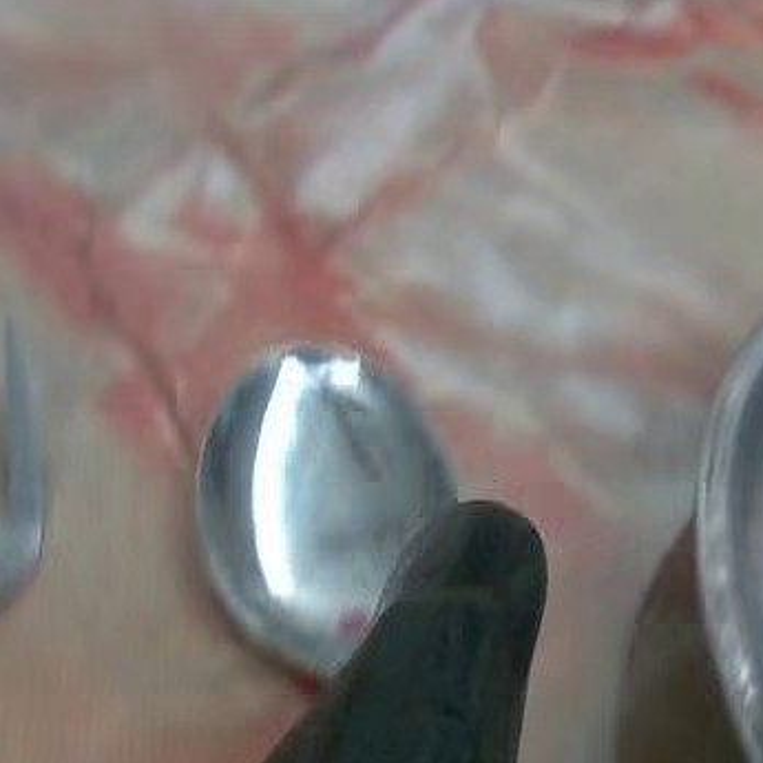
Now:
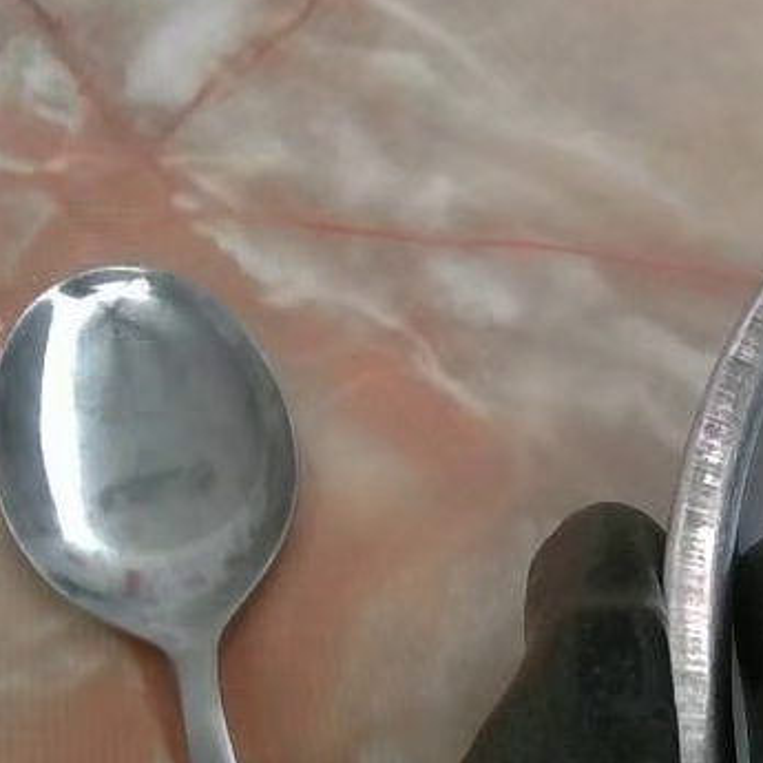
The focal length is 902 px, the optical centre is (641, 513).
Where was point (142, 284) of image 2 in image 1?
[346, 365]
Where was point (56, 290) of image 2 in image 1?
[271, 362]
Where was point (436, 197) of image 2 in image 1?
[568, 324]
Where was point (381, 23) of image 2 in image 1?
[517, 176]
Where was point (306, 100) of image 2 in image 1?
[452, 229]
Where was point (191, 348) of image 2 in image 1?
[386, 424]
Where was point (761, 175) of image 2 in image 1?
out of view
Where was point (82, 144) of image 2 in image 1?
[257, 243]
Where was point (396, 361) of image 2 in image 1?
[535, 459]
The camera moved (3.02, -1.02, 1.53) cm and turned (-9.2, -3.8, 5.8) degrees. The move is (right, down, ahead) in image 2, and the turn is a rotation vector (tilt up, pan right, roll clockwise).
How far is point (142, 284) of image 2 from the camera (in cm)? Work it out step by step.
In image 1: (346, 365)
Lens distortion: small
Corrected for the turn = (346, 365) rotated by (9.2, 3.8, -5.8) degrees = (380, 244)
Disparity in x = 380 - 142 = 238 px
Pixels from centre = 380 - 641 = -261 px
Depth = (focal length * move right - pixels from centre * move ahead) / disparity = (902 * 3.02 - (-261) * 1.53) / 238 = (2724.04 - (-399.33)) / 238 = 3123.37 / 238 = 13.1 cm
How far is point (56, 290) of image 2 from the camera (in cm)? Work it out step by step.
In image 1: (271, 362)
Lens distortion: small
Corrected for the turn = (271, 362) rotated by (9.2, 3.8, -5.8) degrees = (306, 250)
Disparity in x = 306 - 56 = 250 px
Pixels from centre = 306 - 641 = -335 px
Depth = (focal length * move right - pixels from centre * move ahead) / disparity = (902 * 3.02 - (-335) * 1.53) / 250 = (2724.04 - (-512.55)) / 250 = 3236.59 / 250 = 12.9 cm
